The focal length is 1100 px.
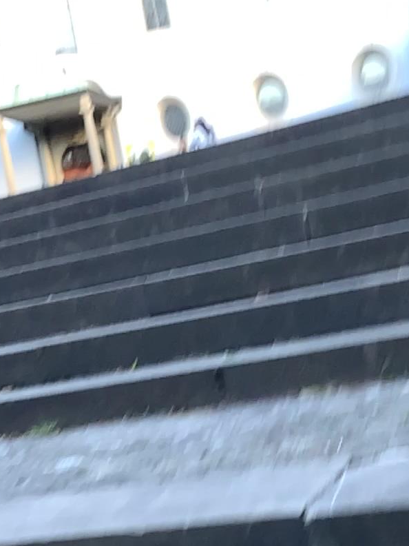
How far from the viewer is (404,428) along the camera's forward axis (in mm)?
2622

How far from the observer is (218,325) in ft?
12.5

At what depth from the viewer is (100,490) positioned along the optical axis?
243cm

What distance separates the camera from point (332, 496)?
6.09ft

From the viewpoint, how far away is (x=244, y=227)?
466cm

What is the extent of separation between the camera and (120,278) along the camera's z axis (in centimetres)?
454

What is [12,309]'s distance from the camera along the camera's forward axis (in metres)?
4.64

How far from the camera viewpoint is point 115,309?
4299 mm

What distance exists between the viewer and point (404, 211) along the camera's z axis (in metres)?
4.23
